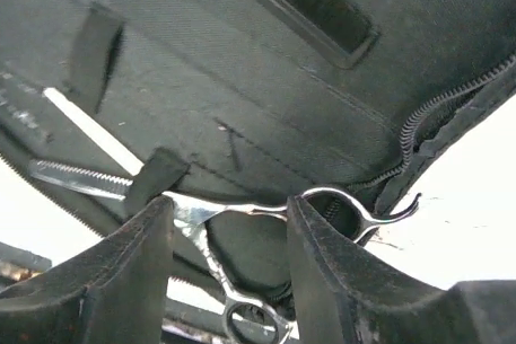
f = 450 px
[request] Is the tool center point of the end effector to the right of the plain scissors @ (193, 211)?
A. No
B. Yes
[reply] B
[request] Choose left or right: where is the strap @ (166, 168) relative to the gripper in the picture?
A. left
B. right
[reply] A
